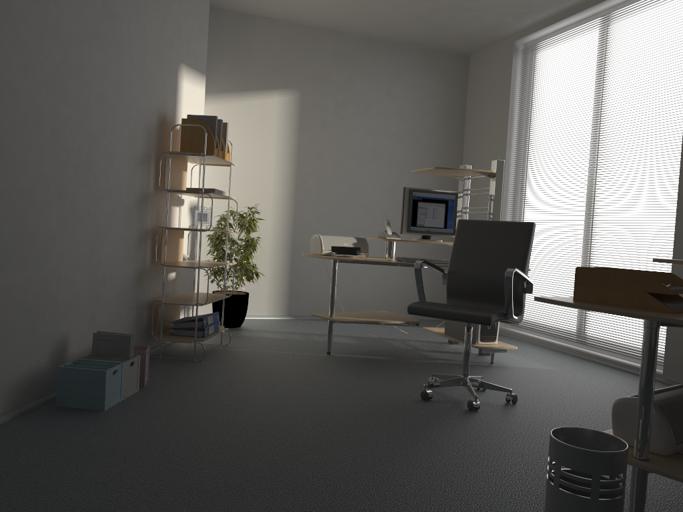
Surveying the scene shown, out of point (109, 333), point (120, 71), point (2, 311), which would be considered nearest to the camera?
point (2, 311)

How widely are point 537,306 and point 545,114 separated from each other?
1.81 m

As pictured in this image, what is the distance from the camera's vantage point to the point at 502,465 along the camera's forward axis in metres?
2.43

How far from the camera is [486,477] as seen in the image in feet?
7.53

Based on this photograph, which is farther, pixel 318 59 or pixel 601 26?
pixel 318 59

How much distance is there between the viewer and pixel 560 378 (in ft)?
13.4

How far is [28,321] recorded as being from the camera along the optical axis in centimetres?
275

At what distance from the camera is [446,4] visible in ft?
17.2

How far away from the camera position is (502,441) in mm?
2721

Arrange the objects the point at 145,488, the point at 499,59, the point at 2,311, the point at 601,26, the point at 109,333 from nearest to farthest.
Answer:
the point at 145,488
the point at 2,311
the point at 109,333
the point at 601,26
the point at 499,59

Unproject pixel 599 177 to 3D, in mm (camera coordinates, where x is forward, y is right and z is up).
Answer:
(5035, 2200, 667)

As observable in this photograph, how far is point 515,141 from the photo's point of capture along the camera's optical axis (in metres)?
6.00

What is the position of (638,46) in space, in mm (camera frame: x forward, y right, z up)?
(4715, 2369, 1672)

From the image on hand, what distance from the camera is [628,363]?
14.8ft

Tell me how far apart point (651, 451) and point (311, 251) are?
10.0 ft

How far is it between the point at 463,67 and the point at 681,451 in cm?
552

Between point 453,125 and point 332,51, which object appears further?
point 453,125

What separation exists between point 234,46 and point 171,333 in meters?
3.01

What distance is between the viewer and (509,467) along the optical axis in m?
2.42

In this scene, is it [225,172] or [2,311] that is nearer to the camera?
[2,311]

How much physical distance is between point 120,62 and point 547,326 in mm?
4224

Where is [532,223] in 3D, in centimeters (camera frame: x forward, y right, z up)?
(351, 113, 19)

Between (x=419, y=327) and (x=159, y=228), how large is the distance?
9.69ft
